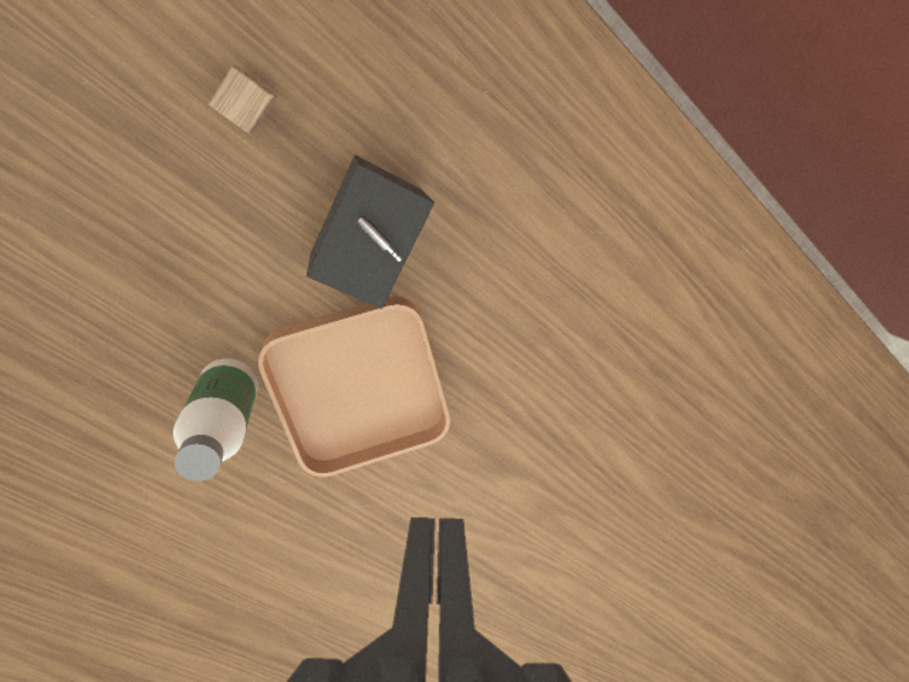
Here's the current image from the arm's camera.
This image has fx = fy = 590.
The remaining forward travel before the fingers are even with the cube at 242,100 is 34.5 cm.
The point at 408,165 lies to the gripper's left.
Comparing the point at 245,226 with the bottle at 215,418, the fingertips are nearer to the bottle at 215,418.
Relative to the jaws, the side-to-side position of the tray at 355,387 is 8.7 cm to the left.
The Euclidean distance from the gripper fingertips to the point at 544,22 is 44.2 cm.
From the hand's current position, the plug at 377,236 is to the left.
